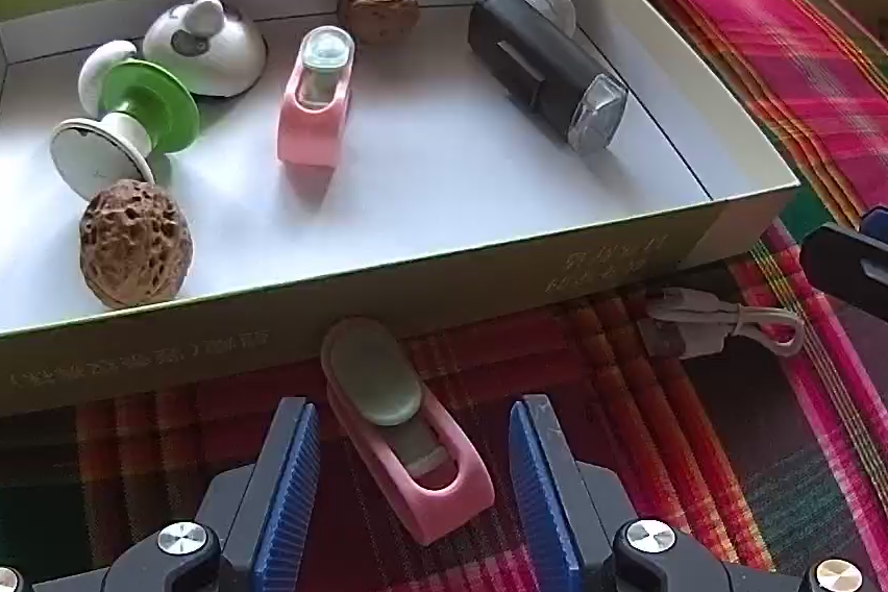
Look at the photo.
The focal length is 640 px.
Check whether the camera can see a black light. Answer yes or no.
Yes.
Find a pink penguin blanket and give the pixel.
Not in frame.
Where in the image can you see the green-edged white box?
309,341
